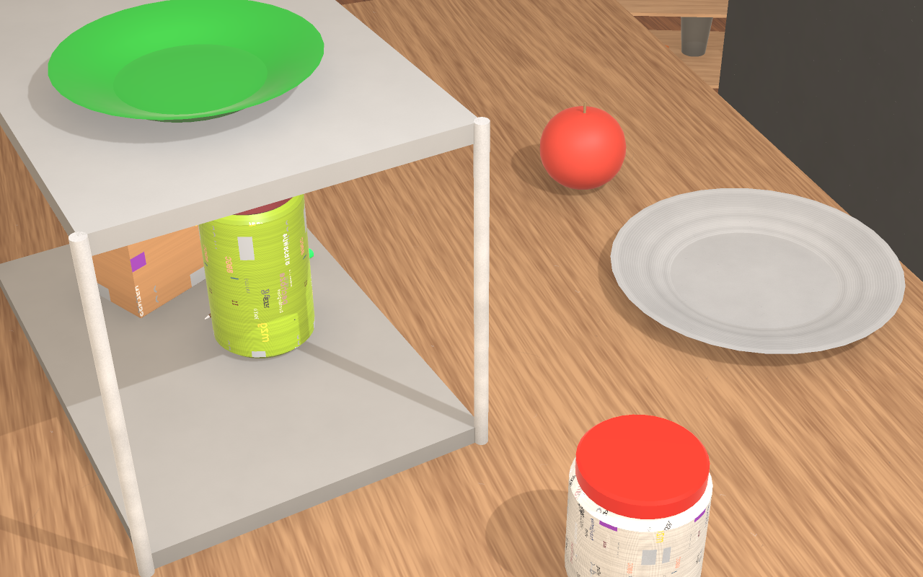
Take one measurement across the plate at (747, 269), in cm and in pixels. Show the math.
Physical span ≈ 24.1 cm
Edge pixels: (610, 254), (904, 287)
Span in pixels = √((904 − 610)² + (287 − 254)²) = 296 px
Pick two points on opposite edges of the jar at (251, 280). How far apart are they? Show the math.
Physical span ≈ 7.8 cm
Edge pixels: (206, 287), (310, 272)
Span in pixels = √((310 − 206)² + (287 − 272)²) = 105 px
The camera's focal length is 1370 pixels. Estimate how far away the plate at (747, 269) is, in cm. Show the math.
Distance = focal length × physical span ÷ span in pixels = 1370 × 24.1 ÷ 296 = 111.5 cm
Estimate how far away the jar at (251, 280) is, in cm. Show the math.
Distance = focal length × physical span ÷ span in pixels = 1370 × 7.8 ÷ 105 = 101.8 cm
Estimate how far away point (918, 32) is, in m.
1.45
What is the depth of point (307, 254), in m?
1.03
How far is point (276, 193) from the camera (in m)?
0.80
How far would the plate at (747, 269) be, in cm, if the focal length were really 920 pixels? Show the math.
Distance = focal length × physical span ÷ span in pixels = 920 × 24.1 ÷ 296 = 74.9 cm
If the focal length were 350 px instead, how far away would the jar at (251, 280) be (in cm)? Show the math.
Distance = focal length × physical span ÷ span in pixels = 350 × 7.8 ÷ 105 = 26.0 cm
